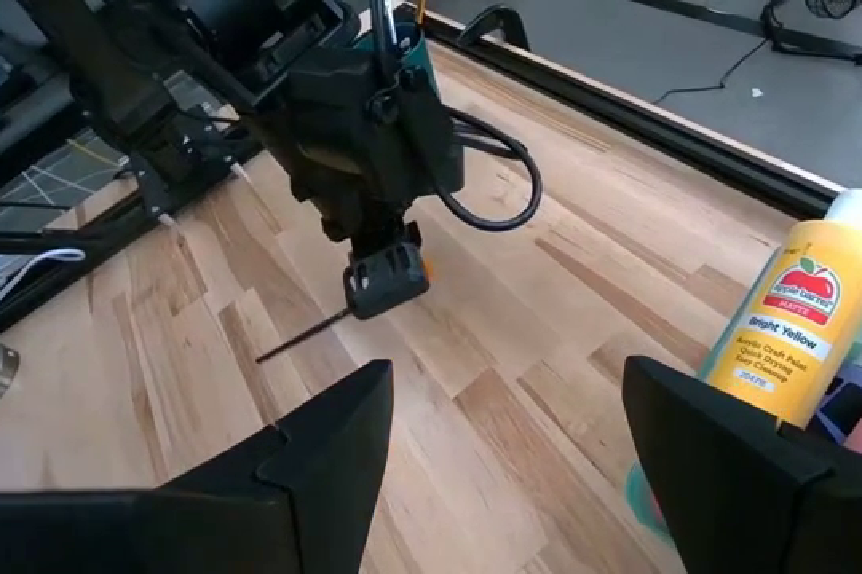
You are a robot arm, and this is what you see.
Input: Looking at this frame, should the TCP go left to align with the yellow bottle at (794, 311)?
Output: No.
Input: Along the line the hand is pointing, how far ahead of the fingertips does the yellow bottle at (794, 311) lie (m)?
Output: About 0.129 m.
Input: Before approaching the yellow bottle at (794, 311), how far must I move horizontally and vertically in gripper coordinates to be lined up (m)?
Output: Right: 0.144 m and down: 0.042 m.
